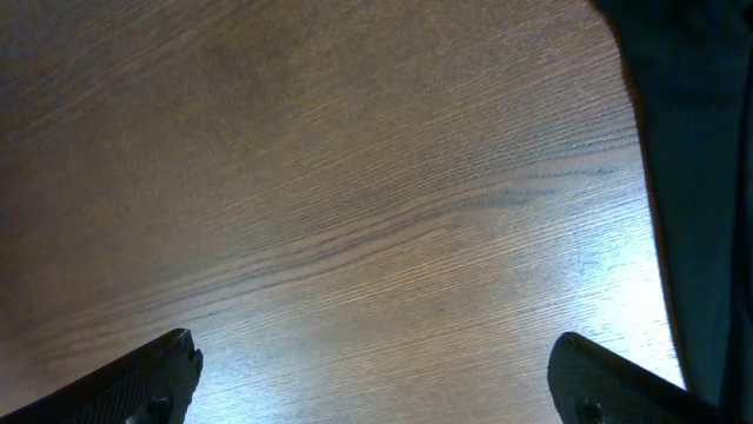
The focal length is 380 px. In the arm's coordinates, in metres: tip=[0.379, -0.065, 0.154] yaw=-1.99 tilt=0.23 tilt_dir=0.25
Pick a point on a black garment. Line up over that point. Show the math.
Black garment: pixel (686, 39)
Where the gripper would land: (410, 203)
Offset right in the picture ≈ 0.142 m
Offset up in the picture ≈ 0.095 m
Picture right, in the arm's axes = (cos(yaw), sin(yaw)) = (cos(-1.99), sin(-1.99)) = (-0.407, -0.913)
Picture up, in the arm's axes = (-sin(yaw), cos(yaw)) = (0.913, -0.407)
Move = offset right × picture right + offset up × picture up = 0.142 × (-0.407, -0.913) + 0.095 × (0.913, -0.407) = (0.029, -0.168) m
Target = tip + move = (0.379, -0.065) + (0.029, -0.168) = (0.408, -0.233) m
Length of the move = √(0.029² + (-0.168)²) = 0.170 m
Lined up before the move (within 0.02 m)? 0.170 ≥ 0.02, so no
